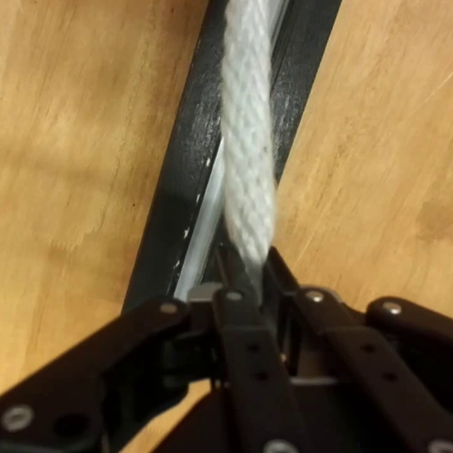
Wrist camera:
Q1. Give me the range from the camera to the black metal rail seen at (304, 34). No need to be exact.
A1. ~25cm

